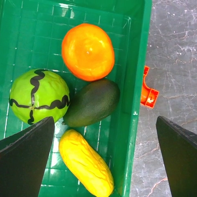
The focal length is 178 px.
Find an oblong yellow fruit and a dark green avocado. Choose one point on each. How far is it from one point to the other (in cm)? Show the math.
Oblong yellow fruit: pixel (85, 163), depth ≈ 25.9 cm
Dark green avocado: pixel (91, 102), depth ≈ 25.2 cm
Difference across the image ≈ 8.9 cm
Depth difference = 25.9 − 25.2 = 0.7 cm
Straight-line distance = √(difference across the image² + depth difference²) = √(8.9² + 0.7²) = 8.9 cm
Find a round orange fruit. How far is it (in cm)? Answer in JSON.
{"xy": [88, 51], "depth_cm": 25.1}
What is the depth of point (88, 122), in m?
0.261
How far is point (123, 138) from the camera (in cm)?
27.3
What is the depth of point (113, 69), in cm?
31.3
